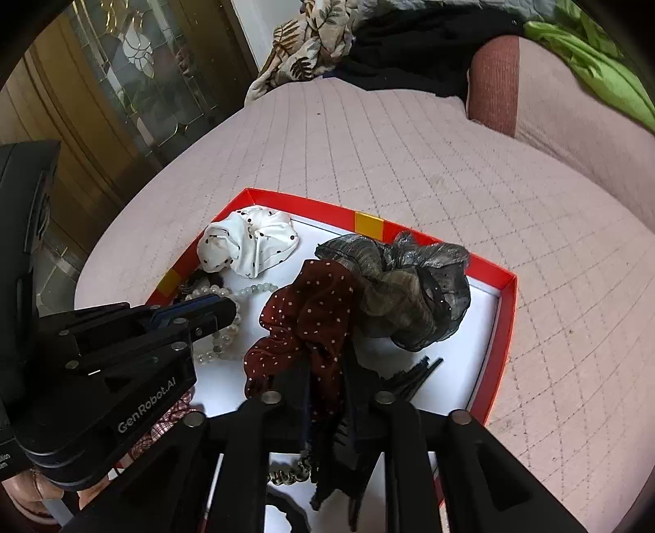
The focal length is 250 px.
| the spot at (375,215) camera range | 23 cm |
| 3D dist the spot at (366,381) to the spot at (435,168) | 27 cm |
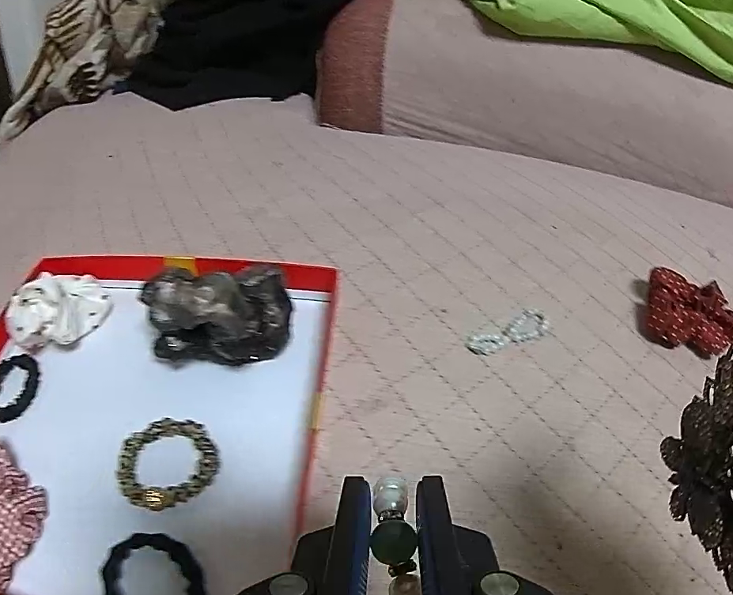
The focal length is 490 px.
| the spot at (378,439) camera range | 28 cm |
| 3D dist the spot at (259,304) to the spot at (625,52) | 59 cm |
